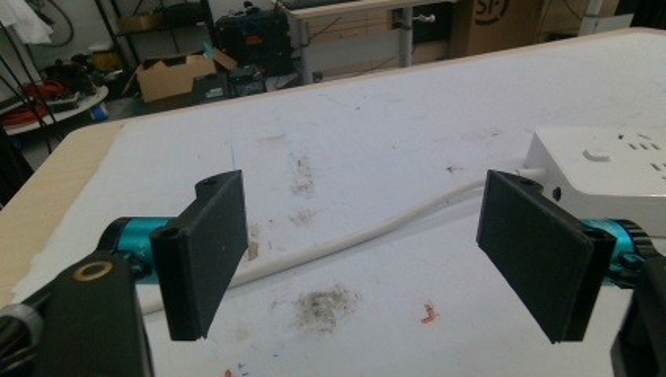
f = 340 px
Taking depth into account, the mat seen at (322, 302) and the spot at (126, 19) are 316 cm apart.
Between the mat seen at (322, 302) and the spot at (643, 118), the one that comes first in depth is the mat seen at (322, 302).
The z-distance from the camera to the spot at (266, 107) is 42 cm.
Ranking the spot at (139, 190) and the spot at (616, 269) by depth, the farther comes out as the spot at (139, 190).
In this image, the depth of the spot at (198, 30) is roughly 280 cm.
